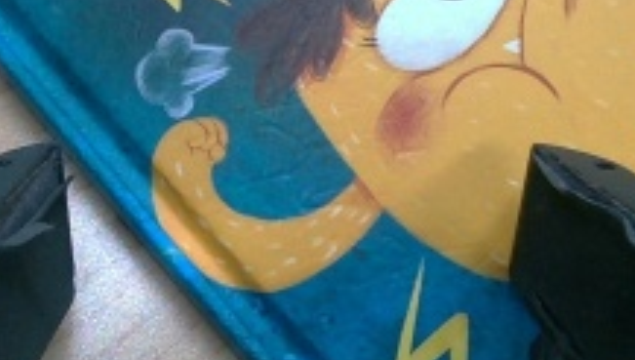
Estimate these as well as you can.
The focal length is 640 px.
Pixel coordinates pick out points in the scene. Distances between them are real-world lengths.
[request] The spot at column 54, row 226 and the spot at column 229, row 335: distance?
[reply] 4.0 centimetres.
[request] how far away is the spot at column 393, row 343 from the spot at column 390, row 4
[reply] 6.4 centimetres.
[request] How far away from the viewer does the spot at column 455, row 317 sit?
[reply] 10.4 centimetres.
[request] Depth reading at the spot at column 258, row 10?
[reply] 11.9 centimetres.
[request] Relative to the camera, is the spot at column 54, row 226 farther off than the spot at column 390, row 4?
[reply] No.
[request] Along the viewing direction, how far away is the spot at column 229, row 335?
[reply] 11.0 centimetres.
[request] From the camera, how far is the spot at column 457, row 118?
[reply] 11.6 centimetres.
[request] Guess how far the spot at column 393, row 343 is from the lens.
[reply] 10.4 centimetres.
